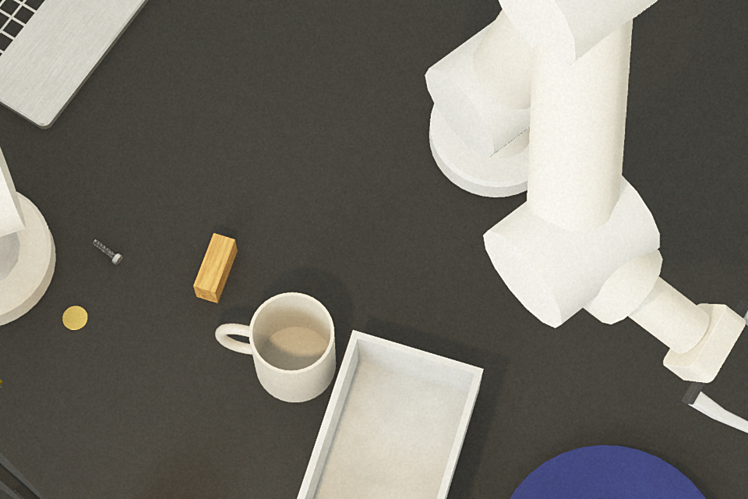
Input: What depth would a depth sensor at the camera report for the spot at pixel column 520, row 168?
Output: 176 cm
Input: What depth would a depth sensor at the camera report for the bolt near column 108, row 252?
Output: 176 cm
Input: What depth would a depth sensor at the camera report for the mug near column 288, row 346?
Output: 173 cm
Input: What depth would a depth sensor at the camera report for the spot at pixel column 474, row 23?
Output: 186 cm
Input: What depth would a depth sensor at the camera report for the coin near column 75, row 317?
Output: 174 cm
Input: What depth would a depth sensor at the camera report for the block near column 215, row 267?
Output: 173 cm
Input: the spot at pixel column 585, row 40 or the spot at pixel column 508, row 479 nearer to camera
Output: the spot at pixel column 585, row 40
